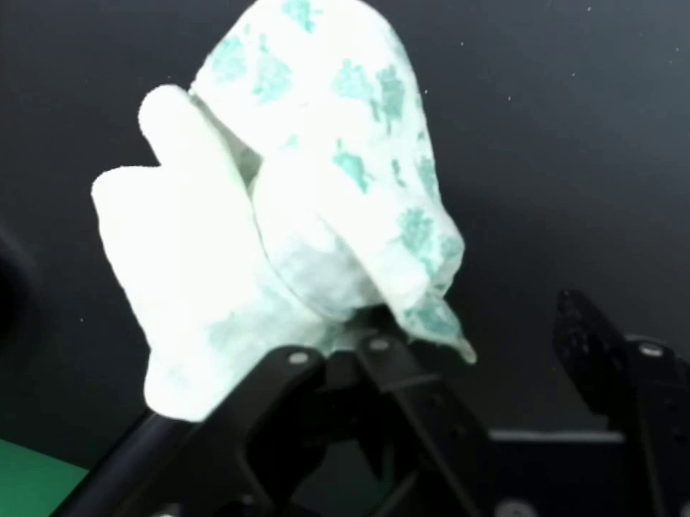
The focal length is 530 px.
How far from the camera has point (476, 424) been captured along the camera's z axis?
90 mm

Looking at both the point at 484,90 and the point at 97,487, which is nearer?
the point at 97,487

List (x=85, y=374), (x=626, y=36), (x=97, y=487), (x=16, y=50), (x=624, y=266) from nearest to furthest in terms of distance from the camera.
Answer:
(x=97, y=487), (x=626, y=36), (x=624, y=266), (x=16, y=50), (x=85, y=374)

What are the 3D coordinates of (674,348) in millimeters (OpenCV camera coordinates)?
(197, 54, 300)

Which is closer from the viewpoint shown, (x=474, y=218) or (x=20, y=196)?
(x=474, y=218)

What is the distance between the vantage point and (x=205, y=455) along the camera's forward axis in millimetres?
90

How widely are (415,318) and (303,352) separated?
37mm

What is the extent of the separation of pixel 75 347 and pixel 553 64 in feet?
1.215

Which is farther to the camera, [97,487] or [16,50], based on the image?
[16,50]

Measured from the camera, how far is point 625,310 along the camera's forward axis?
0.985 ft

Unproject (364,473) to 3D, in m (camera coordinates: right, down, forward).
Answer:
(0.014, 0.154, 0.376)

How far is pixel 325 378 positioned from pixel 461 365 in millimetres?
232

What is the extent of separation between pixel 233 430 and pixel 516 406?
280 mm

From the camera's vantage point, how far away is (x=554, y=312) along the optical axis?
1.019 ft

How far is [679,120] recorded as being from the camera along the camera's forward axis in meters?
0.267

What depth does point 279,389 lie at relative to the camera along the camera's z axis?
0.350 feet

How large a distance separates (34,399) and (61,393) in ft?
0.085

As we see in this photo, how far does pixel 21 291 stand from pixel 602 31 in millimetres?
410

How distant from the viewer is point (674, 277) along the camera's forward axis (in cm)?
28.9

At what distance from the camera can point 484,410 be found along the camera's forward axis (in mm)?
340

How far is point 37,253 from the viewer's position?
1.255ft

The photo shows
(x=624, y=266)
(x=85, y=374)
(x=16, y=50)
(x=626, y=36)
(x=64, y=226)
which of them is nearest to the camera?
(x=626, y=36)

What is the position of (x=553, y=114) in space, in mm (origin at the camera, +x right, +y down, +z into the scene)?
(114, -79, 280)
